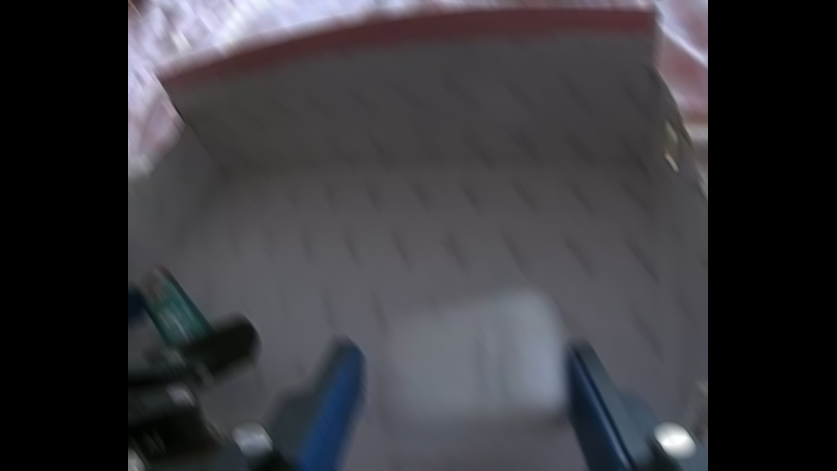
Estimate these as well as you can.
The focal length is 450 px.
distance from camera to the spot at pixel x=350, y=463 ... 151 mm
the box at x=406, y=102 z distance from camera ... 213 mm
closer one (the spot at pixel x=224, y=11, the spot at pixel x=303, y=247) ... the spot at pixel x=303, y=247
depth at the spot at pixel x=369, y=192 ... 243 mm
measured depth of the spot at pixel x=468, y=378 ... 158 mm
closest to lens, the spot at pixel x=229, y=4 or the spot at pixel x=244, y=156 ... the spot at pixel x=244, y=156
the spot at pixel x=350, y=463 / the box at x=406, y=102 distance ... 163 mm
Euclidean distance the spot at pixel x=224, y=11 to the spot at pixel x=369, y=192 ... 653 mm
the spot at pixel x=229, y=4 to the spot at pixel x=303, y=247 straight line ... 692 mm
